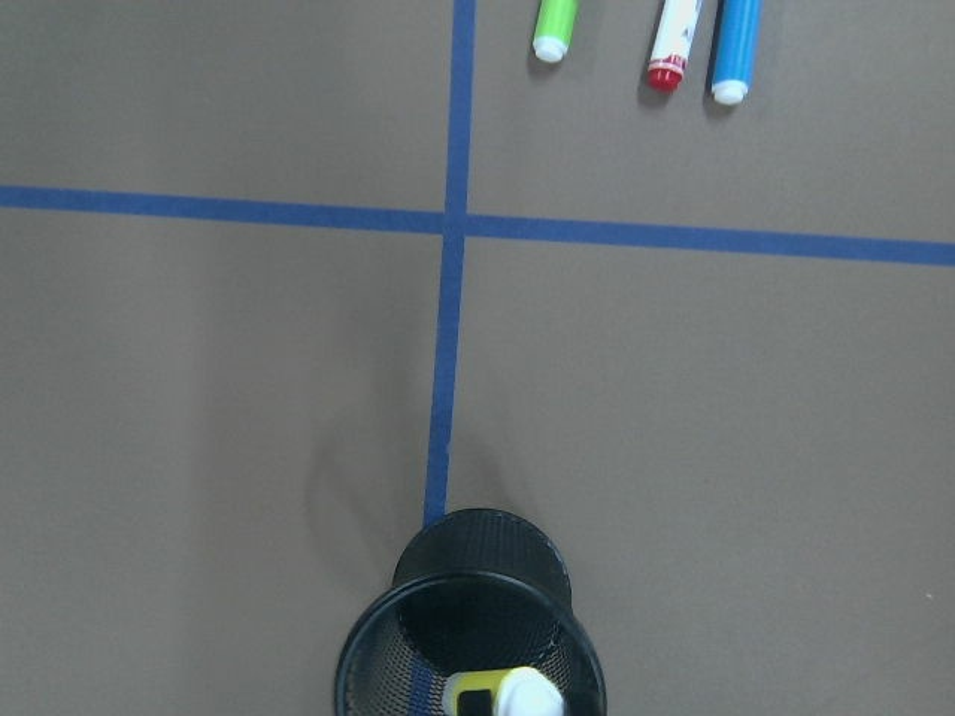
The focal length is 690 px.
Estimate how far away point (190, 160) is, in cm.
32.1
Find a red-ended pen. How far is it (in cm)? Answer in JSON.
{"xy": [672, 41], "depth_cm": 29.5}
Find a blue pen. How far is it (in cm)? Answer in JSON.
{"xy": [743, 41], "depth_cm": 29.4}
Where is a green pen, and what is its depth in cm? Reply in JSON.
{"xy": [558, 26], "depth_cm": 29.9}
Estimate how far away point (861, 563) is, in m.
0.311
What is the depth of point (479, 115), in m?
0.313
